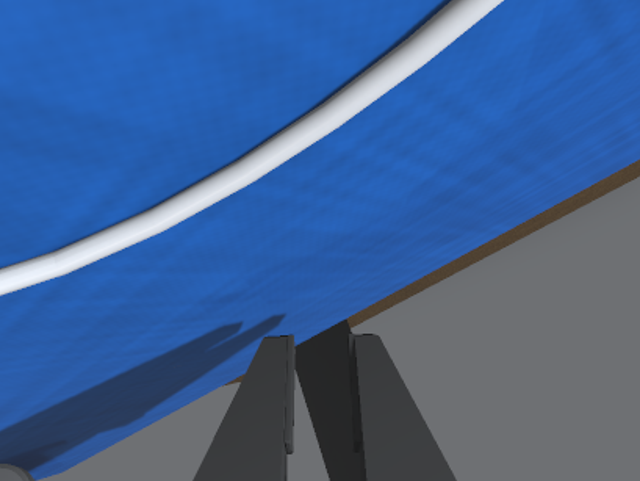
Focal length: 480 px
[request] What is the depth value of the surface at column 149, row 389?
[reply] 18.8 centimeters
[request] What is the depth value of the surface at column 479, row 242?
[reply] 16.2 centimeters
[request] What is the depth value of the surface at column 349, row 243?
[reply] 11.5 centimeters
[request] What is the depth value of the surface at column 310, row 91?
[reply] 5.6 centimeters
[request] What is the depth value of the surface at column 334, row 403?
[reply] 242.6 centimeters
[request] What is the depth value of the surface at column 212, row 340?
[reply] 15.4 centimeters
